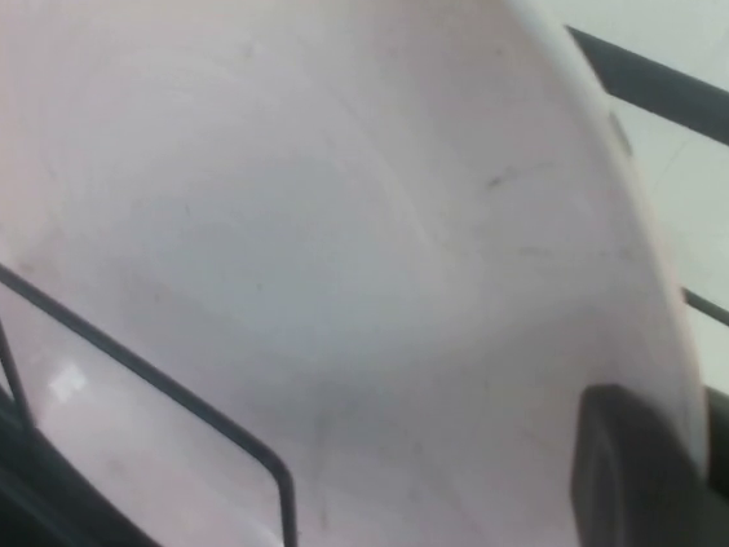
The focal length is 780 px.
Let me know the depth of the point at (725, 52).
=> about 0.26m
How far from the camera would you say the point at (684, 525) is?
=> about 0.08m
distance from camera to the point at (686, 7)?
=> about 0.26m
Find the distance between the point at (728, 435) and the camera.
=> about 0.10m
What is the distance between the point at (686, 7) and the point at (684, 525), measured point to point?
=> about 0.22m
